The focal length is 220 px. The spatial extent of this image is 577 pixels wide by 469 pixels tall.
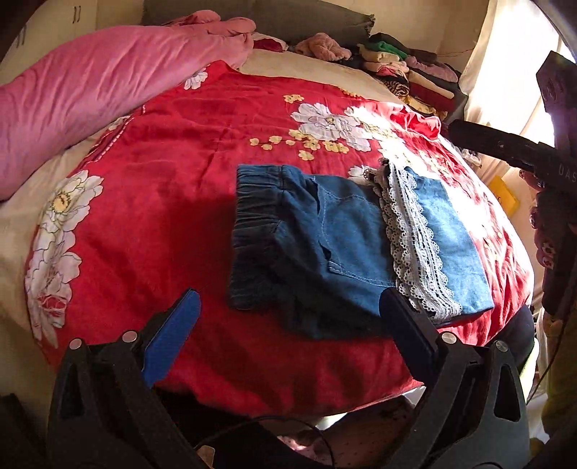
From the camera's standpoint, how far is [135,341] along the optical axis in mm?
61

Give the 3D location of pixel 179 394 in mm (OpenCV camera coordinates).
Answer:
(-77, 117, 113)

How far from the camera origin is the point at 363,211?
0.22 metres

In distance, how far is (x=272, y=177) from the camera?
0.17 meters

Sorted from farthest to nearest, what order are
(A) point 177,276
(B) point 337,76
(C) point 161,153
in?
(B) point 337,76
(C) point 161,153
(A) point 177,276

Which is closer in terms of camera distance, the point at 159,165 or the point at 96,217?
the point at 96,217

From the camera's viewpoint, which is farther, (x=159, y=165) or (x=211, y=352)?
(x=159, y=165)

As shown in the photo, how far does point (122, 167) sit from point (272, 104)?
0.920ft

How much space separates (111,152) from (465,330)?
1.796 feet

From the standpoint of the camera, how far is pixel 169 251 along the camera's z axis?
171mm

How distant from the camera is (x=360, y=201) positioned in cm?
22.8

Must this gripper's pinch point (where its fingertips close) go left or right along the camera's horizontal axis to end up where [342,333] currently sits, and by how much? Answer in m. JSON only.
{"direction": "right", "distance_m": 0.042}

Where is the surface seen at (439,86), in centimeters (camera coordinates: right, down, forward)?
(131.8, -125.3, 129.5)

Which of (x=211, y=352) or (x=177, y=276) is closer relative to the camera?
(x=211, y=352)

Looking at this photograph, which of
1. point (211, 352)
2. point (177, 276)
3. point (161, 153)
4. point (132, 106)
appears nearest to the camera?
point (211, 352)

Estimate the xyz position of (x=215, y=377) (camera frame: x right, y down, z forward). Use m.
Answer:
(-0.052, 0.105, 0.129)

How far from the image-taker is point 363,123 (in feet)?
1.42

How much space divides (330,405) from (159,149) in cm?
35.6

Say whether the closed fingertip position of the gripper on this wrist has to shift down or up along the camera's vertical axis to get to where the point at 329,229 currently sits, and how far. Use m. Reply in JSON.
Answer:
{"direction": "up", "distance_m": 0.035}

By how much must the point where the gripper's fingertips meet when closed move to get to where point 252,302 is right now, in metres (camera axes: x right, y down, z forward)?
(-0.026, 0.019, 0.028)

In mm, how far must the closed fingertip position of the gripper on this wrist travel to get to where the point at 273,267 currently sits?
28

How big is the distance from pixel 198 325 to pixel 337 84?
0.98 metres

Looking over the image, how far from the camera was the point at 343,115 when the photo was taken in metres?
0.45

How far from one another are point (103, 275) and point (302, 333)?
16.9 centimetres

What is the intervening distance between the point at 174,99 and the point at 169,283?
1.181 feet

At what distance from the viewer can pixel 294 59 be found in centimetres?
104.2

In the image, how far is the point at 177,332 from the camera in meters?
0.08
